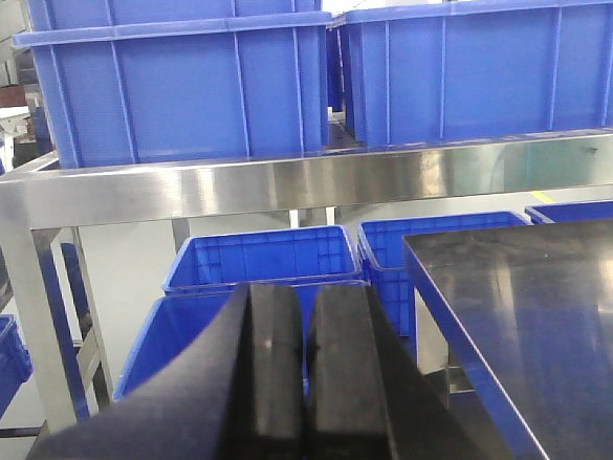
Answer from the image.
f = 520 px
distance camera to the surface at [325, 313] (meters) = 0.104
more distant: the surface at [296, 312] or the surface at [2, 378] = surface at [2, 378]
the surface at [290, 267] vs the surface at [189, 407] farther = surface at [290, 267]
